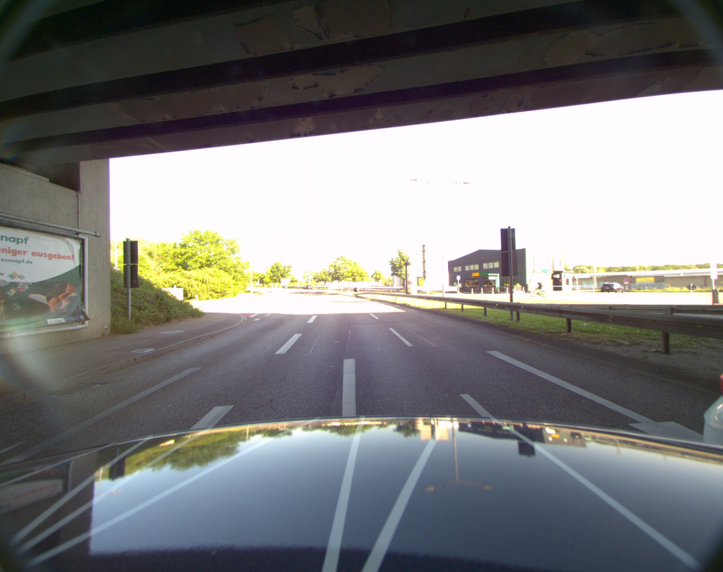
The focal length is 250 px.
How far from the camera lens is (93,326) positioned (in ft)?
26.1

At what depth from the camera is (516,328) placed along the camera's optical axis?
8.24 m

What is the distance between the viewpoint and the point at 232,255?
5703 centimetres

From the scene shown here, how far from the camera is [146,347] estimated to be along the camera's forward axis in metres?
7.44

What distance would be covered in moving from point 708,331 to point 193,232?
69.8 m

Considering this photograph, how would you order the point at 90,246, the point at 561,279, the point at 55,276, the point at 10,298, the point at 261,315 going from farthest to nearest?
the point at 561,279 → the point at 261,315 → the point at 90,246 → the point at 55,276 → the point at 10,298

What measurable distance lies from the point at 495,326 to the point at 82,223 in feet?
44.3

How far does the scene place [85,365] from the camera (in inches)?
223

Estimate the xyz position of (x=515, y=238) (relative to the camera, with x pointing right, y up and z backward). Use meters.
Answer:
(5.73, 1.87, -9.55)

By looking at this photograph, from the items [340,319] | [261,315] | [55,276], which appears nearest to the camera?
[55,276]

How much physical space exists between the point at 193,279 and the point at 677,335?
48.8 m

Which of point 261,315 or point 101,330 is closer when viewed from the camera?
point 101,330

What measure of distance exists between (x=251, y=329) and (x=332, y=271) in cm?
5086

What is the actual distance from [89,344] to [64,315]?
1.11m

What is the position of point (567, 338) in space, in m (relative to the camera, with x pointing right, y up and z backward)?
(5.28, -1.28, -6.56)

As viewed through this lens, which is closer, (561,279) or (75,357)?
(75,357)

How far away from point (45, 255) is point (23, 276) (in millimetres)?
693

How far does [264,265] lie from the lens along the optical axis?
216ft

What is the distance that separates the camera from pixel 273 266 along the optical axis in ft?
183

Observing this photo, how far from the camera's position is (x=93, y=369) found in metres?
5.44

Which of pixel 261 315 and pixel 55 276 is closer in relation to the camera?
pixel 55 276

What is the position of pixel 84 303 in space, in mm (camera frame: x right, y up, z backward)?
(-8308, -440, -7582)

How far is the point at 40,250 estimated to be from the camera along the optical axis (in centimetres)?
660
